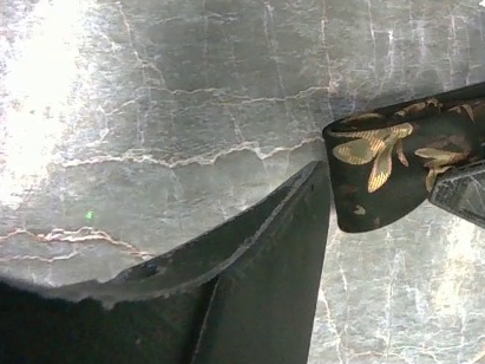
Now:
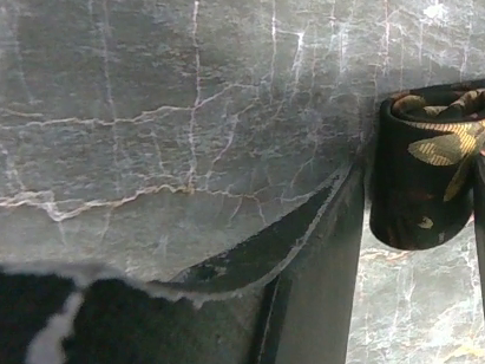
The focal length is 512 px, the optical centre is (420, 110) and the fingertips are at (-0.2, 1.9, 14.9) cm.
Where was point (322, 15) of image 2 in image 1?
[403, 17]
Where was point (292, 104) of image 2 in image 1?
[391, 79]
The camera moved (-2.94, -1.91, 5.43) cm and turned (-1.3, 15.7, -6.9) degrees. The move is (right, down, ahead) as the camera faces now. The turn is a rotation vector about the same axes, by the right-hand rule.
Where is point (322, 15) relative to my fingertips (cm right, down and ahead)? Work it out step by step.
In image 1: (403, 17)
Lens distortion: small
Without the rotation = (403, 17) rotated by (1.3, -15.7, 6.9) degrees = (270, -10)
Parallax in x = 270 − 322 = -52 px
Pixels from centre = 270 − 420 = -150 px
Depth = (focal length × move right − pixels from centre × move ahead) ÷ parallax = (512 × (-2.94) − (-150) × 5.43) ÷ (-52) = (-1505.28 − (-814.5)) ÷ (-52) = -690.78 ÷ (-52) = 13.3 cm
Right of the camera = (x − centre x) × depth ÷ focal length = (322 − 420) × 13.3 ÷ 512 = -2.5 cm
Down from the camera = (y − centre y) × depth ÷ focal length = (15 − 110) × 13.3 ÷ 512 = -2.5 cm
From the fingertips = (right, down, depth) − fingertips = (-2.5, -2.5, 13.3) − (-0.2, 1.9, 14.9) = (-2.3, -4.4, -1.6) cm
Would closing now pinch that exact spot? no
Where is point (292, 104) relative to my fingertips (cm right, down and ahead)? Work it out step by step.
In image 1: (391, 79)
Lens distortion: small
Without the rotation = (391, 79) rotated by (1.3, -15.7, 6.9) degrees = (249, 53)
Parallax in y = 53 − 104 = -51 px
Pixels from centre = 53 − 110 = -57 px
Depth = (focal length × move down − pixels from centre × move ahead) ÷ parallax = (512 × (-1.91) − (-57) × 5.43) ÷ (-51) = (-977.92 − (-309.51)) ÷ (-51) = -668.41 ÷ (-51) = 13.1 cm
Right of the camera = (x − centre x) × depth ÷ focal length = (292 − 420) × 13.1 ÷ 512 = -3.3 cm
Down from the camera = (y − centre y) × depth ÷ focal length = (104 − 110) × 13.1 ÷ 512 = -0.2 cm
From the fingertips = (right, down, depth) − fingertips = (-3.3, -0.2, 13.1) − (-0.2, 1.9, 14.9) = (-3.1, -2.1, -1.8) cm
Would closing now pinch that exact spot? no
